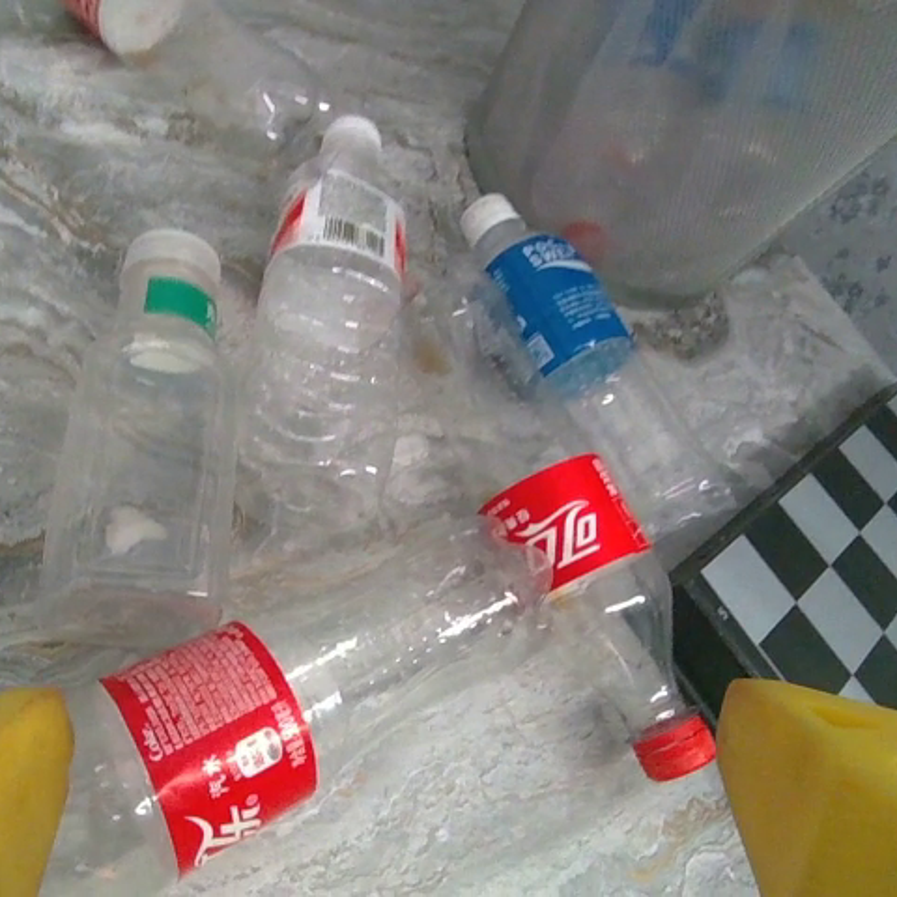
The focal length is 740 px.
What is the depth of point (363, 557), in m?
0.318
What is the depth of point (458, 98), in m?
0.521
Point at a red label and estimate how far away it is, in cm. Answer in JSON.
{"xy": [212, 714], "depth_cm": 20.4}
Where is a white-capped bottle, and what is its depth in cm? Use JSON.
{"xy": [137, 542], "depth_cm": 22.6}
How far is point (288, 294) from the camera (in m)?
0.300
